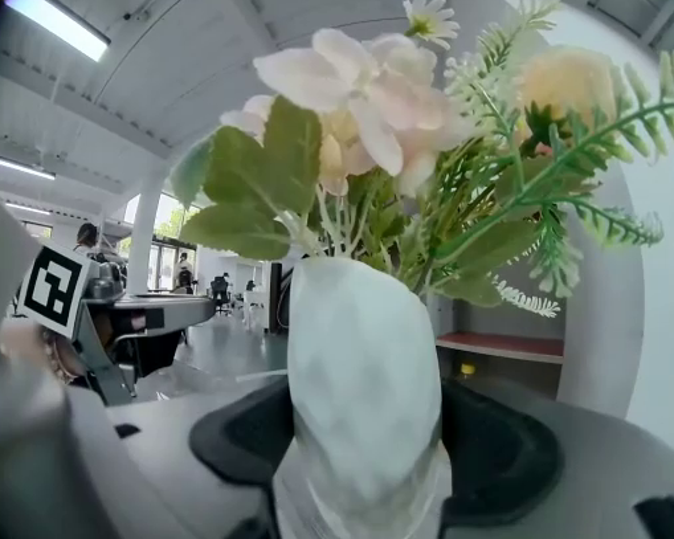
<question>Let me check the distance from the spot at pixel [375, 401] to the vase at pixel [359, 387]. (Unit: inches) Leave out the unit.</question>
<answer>0.3</answer>
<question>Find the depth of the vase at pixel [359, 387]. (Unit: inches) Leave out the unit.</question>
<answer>2.4</answer>
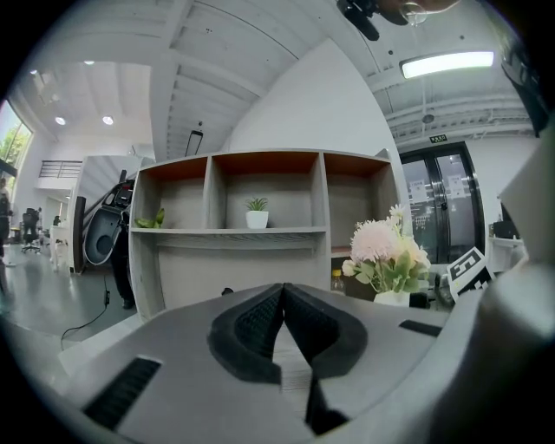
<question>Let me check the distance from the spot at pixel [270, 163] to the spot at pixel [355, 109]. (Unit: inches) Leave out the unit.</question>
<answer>24.2</answer>
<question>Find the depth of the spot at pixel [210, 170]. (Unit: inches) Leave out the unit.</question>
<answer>12.4</answer>
